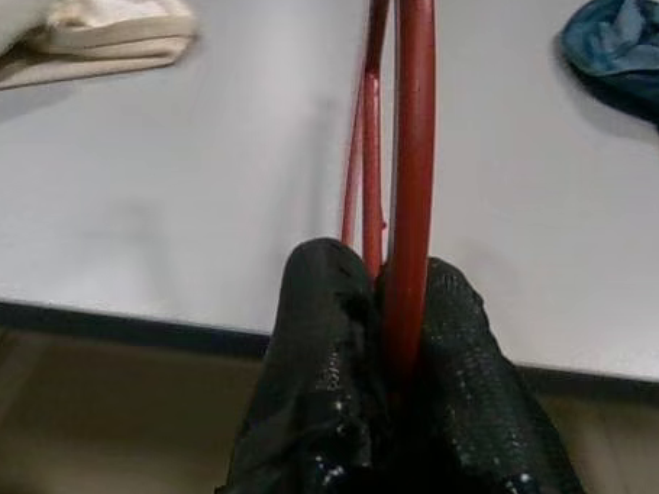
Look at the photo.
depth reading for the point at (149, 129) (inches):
11.8
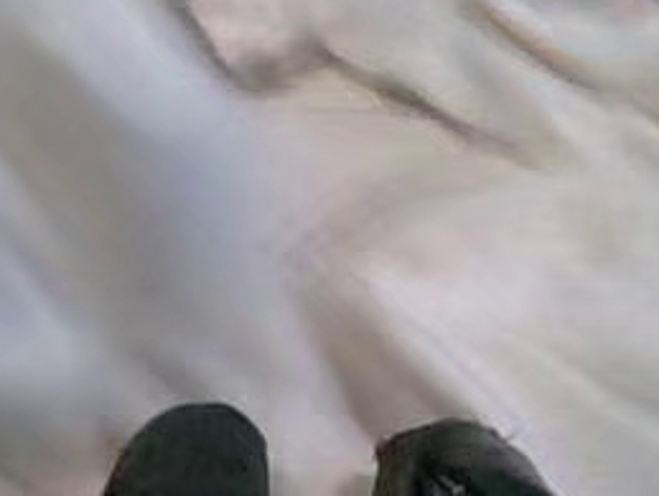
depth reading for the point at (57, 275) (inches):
4.1
